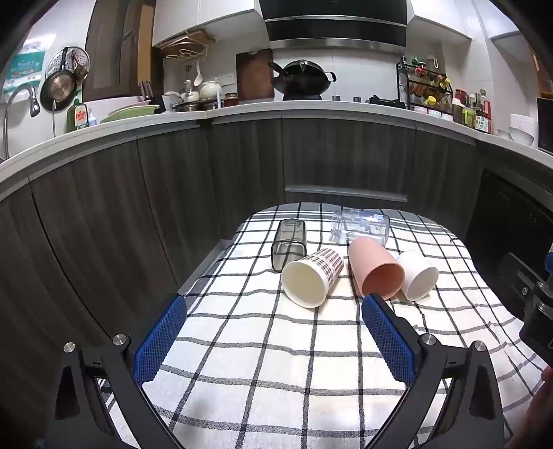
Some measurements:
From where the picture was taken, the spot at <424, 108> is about 0.798 m away.
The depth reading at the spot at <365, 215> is 0.401 m.
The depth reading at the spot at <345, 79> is 1.051 m.
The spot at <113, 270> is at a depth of 0.514 m.
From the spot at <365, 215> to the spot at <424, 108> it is 1.017 m.
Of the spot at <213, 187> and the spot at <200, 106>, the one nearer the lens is the spot at <213, 187>.
